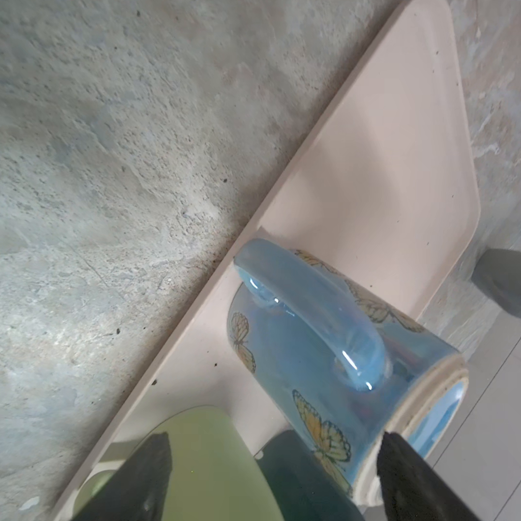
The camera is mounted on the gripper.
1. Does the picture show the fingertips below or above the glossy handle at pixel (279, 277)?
below
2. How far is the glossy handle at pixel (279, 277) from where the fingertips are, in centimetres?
about 6.1 cm
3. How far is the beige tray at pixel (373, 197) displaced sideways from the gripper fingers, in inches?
3.1 in to the right
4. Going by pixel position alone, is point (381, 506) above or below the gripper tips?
below
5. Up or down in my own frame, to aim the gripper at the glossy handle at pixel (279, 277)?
up
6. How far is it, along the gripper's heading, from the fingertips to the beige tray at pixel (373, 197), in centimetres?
about 18.0 cm
